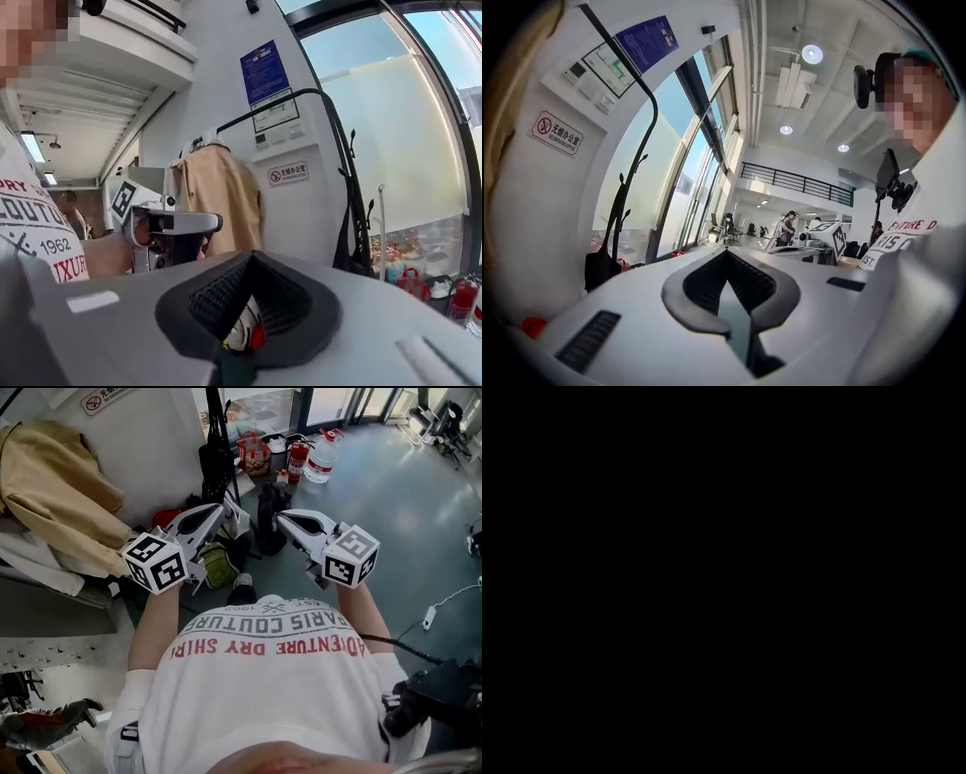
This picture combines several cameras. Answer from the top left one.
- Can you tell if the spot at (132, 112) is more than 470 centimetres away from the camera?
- no
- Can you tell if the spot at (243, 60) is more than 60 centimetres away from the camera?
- yes
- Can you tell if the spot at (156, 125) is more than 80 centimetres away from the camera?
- yes
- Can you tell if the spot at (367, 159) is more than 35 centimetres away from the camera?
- yes
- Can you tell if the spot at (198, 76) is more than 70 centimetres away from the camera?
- yes
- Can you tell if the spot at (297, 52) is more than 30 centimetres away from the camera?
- yes
